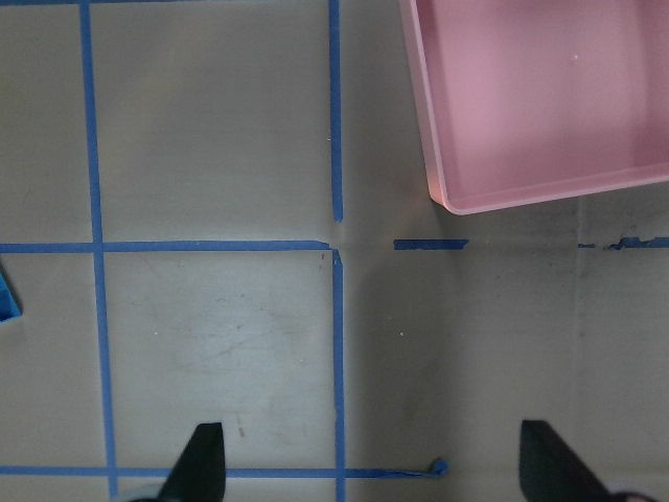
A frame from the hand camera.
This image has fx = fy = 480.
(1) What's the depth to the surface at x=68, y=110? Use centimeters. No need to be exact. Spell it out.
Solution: forty-seven centimetres
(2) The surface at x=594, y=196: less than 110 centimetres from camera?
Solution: yes
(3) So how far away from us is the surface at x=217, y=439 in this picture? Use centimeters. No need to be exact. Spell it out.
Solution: fourteen centimetres
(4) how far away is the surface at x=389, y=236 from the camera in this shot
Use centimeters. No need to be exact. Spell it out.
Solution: forty-eight centimetres
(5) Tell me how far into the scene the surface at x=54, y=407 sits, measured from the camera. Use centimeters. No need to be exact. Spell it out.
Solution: fifty centimetres
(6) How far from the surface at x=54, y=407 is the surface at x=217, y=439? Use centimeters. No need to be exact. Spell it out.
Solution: forty-six centimetres
